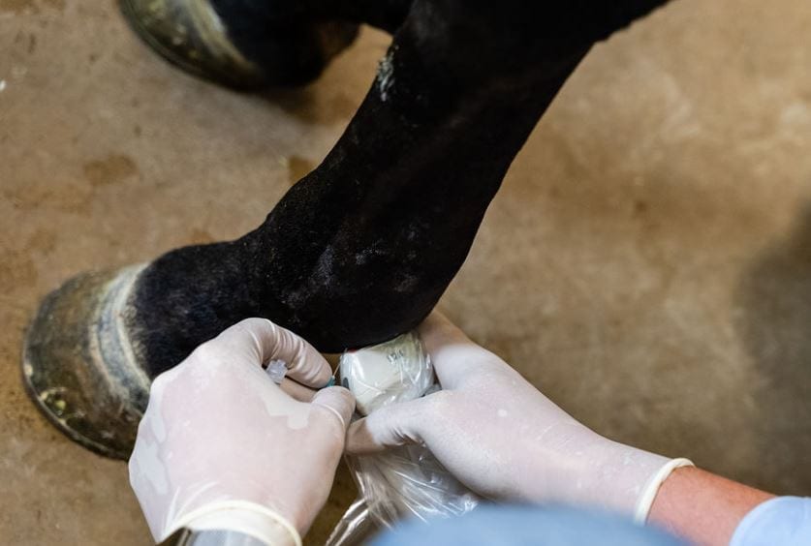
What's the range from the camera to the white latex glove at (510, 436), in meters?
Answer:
Close to 0.694 meters.
